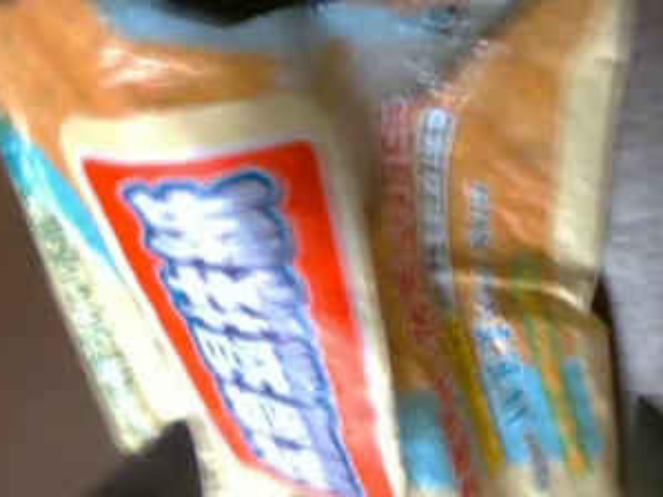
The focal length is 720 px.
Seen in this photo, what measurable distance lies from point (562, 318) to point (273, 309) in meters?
0.059

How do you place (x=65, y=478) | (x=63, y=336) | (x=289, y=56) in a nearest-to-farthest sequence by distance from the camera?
(x=289, y=56) < (x=63, y=336) < (x=65, y=478)

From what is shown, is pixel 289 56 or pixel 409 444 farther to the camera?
pixel 409 444

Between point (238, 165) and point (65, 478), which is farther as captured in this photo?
point (65, 478)

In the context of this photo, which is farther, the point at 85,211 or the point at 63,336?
the point at 63,336

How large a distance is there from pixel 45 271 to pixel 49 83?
135 millimetres

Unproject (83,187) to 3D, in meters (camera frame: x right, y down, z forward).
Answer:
(-0.037, -0.009, 0.110)

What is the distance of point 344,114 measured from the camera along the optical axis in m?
0.098

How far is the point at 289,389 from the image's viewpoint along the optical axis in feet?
0.404

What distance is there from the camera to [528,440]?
0.467 feet

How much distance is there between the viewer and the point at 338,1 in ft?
0.292

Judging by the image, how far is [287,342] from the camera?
11.7cm

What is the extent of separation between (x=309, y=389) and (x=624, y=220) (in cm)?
7.0

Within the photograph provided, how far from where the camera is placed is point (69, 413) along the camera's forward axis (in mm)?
264

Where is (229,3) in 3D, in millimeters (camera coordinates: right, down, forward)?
(-12, -30, 89)

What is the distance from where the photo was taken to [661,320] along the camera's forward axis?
0.147 meters

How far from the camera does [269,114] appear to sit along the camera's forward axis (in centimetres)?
9.5

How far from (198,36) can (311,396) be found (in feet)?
0.203

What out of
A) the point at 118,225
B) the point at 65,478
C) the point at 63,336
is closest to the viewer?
the point at 118,225

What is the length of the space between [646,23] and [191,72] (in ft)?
0.253

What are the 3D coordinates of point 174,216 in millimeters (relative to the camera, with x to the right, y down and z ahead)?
(-23, -5, 106)

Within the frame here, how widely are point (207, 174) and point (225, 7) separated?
0.076 ft

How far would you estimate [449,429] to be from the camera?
0.132 m
